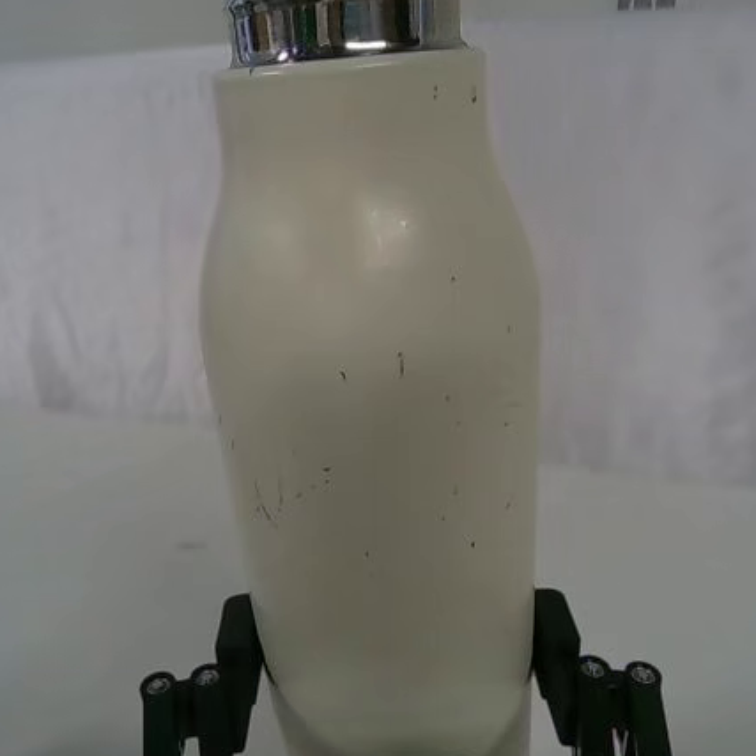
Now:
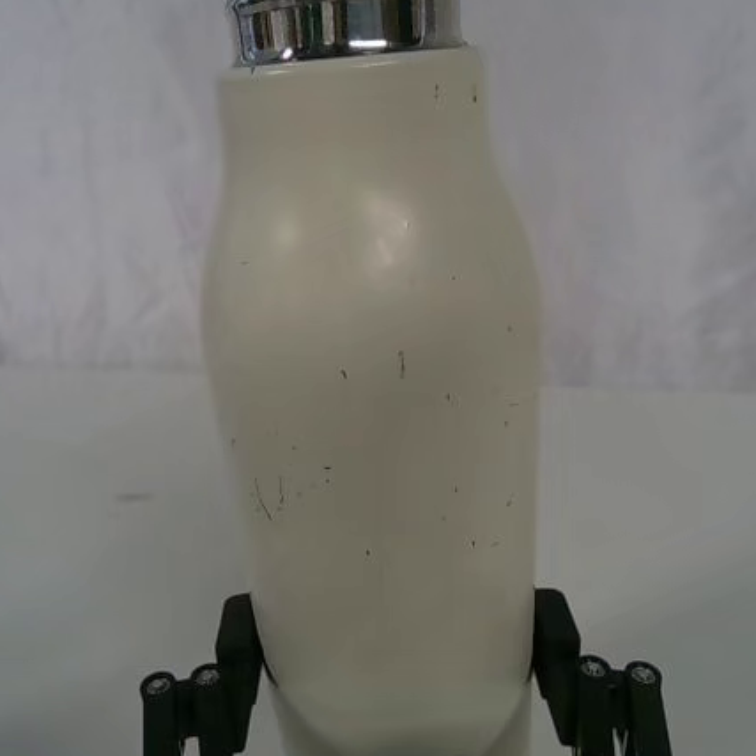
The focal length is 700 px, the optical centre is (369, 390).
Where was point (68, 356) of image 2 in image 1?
[128, 406]
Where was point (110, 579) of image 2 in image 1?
[165, 619]
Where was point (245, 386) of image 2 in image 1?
moved
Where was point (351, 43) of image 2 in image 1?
moved
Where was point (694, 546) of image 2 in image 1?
[678, 631]
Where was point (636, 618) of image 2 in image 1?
hidden
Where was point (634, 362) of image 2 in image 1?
[646, 450]
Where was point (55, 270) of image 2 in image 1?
[125, 328]
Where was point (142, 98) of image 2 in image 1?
[216, 187]
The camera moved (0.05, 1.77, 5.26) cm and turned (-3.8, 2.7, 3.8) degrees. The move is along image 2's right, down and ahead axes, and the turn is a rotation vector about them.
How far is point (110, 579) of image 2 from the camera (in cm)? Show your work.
Match in image 1: (165, 619)
Lens distortion: small
Corrected for the turn = (165, 619) rotated by (3.8, -2.7, -3.8) degrees = (147, 585)
Shift in x = 147 - 110 = 37 px
Pixels from centre = 147 - 369 = -222 px
Depth = (focal length * move right - pixels from centre * move ahead) / shift = (700 * 0.05 - (-222) * 5.26) / 37 = (35 - (-1167.72)) / 37 = 1202.72 / 37 = 32.5 cm
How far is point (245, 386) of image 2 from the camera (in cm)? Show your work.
Match in image 1: it moved, so can't triangulate
Depth: about 12.5 cm
